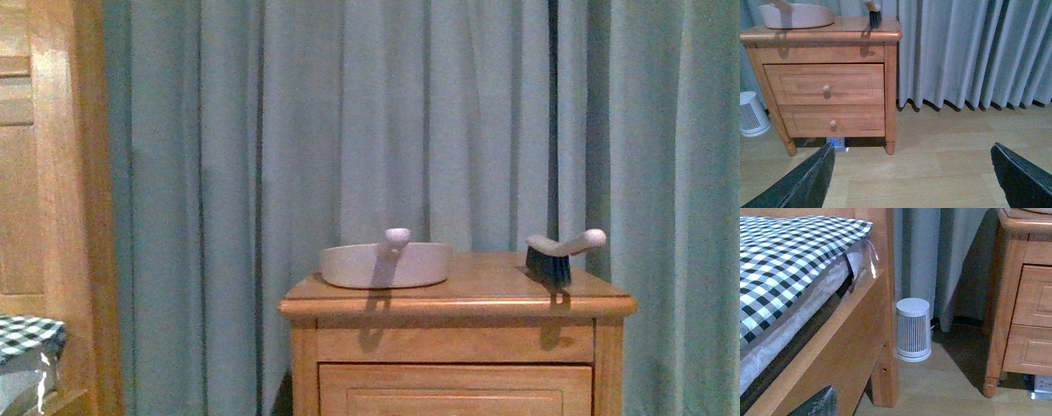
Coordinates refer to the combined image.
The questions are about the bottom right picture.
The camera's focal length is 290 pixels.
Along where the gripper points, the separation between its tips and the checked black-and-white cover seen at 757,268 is 210 millimeters.
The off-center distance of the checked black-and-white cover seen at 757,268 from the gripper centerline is 178 millimeters to the left.
